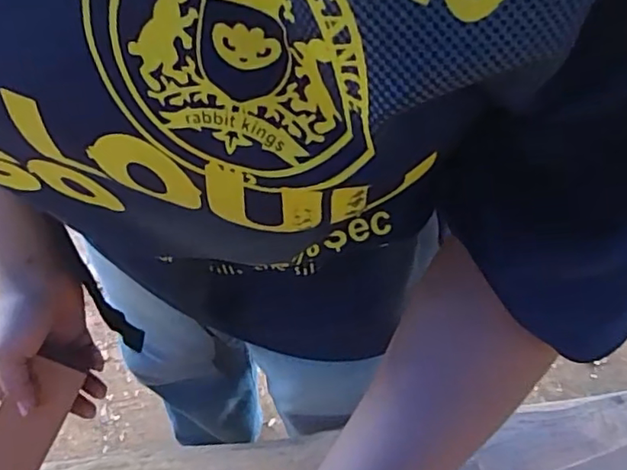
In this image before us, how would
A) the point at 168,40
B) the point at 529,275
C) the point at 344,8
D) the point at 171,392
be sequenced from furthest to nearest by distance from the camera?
the point at 171,392
the point at 529,275
the point at 168,40
the point at 344,8

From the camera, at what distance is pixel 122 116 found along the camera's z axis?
166mm

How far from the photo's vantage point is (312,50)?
0.13 m

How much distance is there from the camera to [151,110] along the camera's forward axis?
6.36 inches

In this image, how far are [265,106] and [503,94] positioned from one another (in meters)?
0.06

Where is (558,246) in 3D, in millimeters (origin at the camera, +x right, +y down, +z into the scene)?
(89, 4, 212)

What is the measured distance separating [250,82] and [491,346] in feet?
0.62

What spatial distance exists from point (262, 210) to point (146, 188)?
0.04 metres

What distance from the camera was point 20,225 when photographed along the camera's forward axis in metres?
0.42

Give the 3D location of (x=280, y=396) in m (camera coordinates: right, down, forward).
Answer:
(-0.035, 0.167, 0.592)

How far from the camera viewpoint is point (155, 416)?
1.22 metres

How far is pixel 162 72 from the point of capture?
0.15 metres

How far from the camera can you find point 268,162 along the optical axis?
16.3cm

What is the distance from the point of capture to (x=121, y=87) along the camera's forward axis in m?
0.16

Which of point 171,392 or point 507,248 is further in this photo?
point 171,392

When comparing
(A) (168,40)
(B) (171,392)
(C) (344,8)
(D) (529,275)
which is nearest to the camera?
(C) (344,8)

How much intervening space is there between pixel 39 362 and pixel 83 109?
331mm

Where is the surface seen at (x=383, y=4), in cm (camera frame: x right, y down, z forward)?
(1.4, -4.5, 11.5)

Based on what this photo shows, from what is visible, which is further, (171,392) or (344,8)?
(171,392)

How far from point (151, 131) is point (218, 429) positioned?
85.1 cm

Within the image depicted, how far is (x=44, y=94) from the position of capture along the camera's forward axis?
17.3cm

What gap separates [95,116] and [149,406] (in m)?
1.17

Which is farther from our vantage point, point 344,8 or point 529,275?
point 529,275
